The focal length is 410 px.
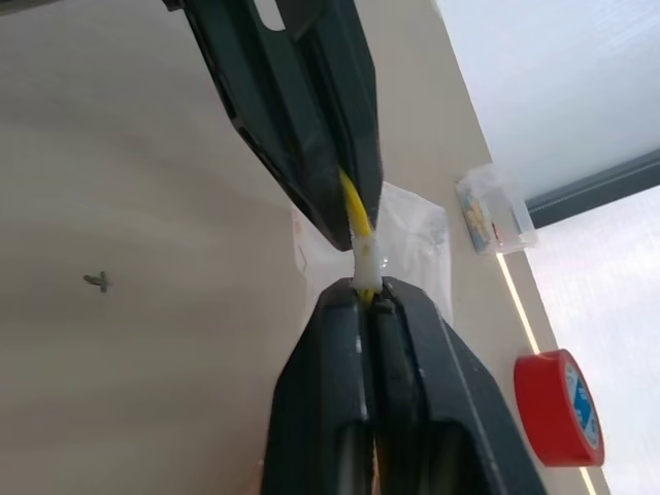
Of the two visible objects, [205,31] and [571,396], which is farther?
[571,396]

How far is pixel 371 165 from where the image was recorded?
9.6 centimetres

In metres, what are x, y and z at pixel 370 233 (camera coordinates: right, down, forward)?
(0.011, -0.004, 0.093)

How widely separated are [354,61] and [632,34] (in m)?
0.886

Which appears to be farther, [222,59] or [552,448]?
[552,448]

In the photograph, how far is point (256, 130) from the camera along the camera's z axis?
8.3cm

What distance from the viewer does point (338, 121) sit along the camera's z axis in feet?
0.293

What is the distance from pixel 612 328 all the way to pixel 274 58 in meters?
0.807

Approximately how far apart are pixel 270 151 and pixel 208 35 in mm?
25

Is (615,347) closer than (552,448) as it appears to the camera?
No

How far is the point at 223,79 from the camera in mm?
80

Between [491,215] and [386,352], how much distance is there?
1.446 feet

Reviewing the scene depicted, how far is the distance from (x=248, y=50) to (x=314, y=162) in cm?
2.6

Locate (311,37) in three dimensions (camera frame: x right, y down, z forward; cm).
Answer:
(-0.3, -4.5, 8.6)

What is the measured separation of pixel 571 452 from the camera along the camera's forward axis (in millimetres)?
382

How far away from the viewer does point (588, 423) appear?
1.356ft

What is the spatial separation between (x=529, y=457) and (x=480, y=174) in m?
0.448

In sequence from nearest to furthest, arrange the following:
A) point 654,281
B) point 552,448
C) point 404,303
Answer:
point 404,303 → point 552,448 → point 654,281

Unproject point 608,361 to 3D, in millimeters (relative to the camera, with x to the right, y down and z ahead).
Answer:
(483, 190, 680)

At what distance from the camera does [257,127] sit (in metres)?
0.083

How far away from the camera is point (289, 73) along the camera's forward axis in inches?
3.26

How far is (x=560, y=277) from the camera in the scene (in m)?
0.767

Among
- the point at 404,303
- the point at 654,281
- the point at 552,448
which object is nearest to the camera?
the point at 404,303
